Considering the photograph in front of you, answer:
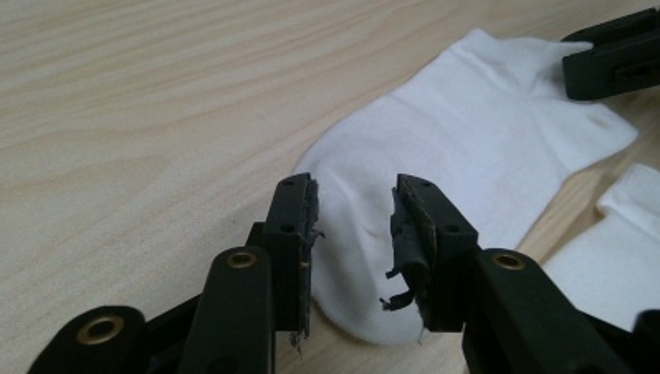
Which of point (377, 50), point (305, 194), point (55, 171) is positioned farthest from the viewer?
point (377, 50)

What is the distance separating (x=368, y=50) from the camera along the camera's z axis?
0.583ft

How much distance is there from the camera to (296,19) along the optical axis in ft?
0.585

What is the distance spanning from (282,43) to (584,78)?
146mm

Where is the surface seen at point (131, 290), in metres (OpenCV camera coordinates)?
(-0.058, 0.030, 0.103)

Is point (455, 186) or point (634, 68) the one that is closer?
point (455, 186)

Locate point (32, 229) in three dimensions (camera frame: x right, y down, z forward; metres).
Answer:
(-0.089, 0.013, 0.105)

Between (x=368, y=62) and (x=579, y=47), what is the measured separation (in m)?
0.110

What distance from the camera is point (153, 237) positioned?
0.112 metres

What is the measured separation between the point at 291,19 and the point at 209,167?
94 millimetres

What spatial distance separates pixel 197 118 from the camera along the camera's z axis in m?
0.137

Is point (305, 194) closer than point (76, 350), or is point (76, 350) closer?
point (76, 350)

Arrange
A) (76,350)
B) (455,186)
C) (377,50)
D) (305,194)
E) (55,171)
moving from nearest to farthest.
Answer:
(76,350) → (305,194) → (55,171) → (455,186) → (377,50)

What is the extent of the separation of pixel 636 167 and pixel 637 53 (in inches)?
2.07

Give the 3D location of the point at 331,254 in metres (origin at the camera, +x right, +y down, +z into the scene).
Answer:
(0.000, 0.019, 0.102)

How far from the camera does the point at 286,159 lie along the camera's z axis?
0.137 m

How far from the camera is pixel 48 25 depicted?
0.143m

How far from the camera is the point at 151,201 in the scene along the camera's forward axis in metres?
0.117

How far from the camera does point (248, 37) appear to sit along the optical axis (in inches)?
6.47

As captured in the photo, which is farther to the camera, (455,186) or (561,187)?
(561,187)

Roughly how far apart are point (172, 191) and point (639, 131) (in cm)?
23.3

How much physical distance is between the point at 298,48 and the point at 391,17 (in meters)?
0.062

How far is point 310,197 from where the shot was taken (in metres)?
0.090
